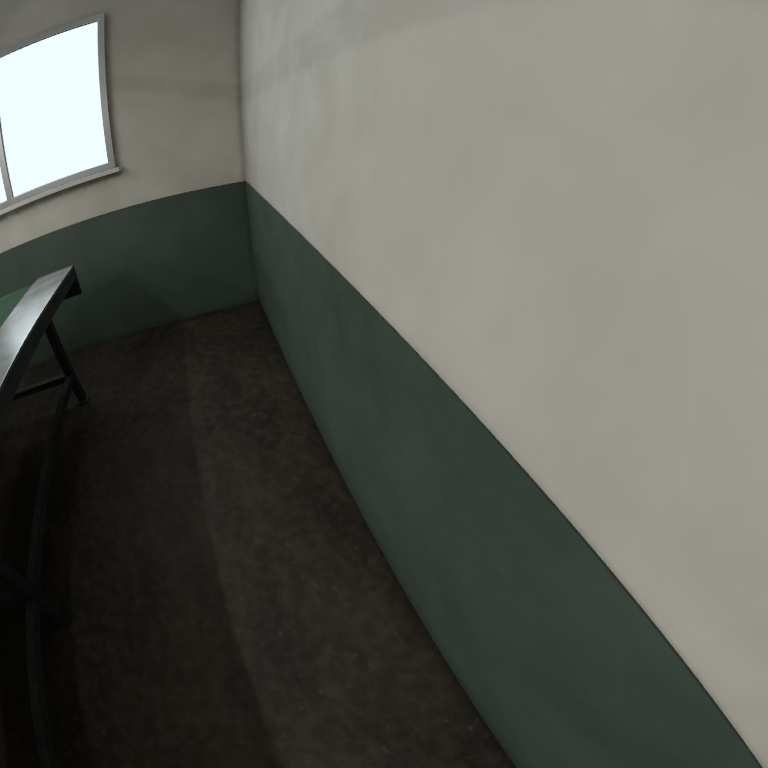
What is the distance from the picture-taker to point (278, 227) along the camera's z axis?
1.48 metres

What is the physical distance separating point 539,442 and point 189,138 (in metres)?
2.51

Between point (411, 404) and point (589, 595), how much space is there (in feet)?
1.52

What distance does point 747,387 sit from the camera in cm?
18.9

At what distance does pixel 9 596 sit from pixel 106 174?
87.02 inches

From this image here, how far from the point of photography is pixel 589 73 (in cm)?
21.7

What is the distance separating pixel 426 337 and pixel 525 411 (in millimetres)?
231

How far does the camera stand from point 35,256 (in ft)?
5.54

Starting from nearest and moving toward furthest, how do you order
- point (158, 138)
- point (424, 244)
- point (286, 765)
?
point (424, 244), point (286, 765), point (158, 138)

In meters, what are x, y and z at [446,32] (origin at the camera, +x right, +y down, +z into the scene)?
(0.078, -0.438, 0.333)

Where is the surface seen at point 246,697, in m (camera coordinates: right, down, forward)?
(-0.416, 0.948, 0.839)

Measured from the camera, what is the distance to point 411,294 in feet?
2.05

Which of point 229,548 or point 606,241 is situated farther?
point 229,548

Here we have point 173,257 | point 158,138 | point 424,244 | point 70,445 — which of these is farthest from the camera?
point 173,257

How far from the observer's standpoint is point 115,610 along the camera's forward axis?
0.98m

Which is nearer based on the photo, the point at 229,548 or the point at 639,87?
the point at 639,87

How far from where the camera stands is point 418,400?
699mm

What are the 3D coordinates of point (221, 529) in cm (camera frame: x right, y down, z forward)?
(-62.0, 55.5, 130.7)

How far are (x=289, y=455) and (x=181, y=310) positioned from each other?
1594mm

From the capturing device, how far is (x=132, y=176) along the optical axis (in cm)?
178.0

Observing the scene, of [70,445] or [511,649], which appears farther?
[70,445]

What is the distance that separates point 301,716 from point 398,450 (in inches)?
34.28

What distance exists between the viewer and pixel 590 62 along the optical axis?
0.690 ft
